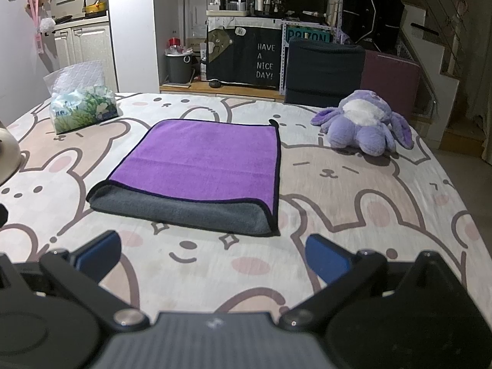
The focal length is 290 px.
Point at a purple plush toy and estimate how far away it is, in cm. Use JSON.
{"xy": [358, 123], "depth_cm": 54.9}
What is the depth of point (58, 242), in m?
0.38
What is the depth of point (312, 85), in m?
1.30
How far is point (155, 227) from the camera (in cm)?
40.9
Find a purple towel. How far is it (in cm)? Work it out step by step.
Location: (191, 172)
Opposite edges: (111, 172), (277, 179)
Size in pixels = √((277 - 111)² + (179 - 172)²) = 166 px
True size ≈ 30.3 cm
Depth = focal length · true size / size in pixels = 290 · 30.3 / 166 = 52.9 cm
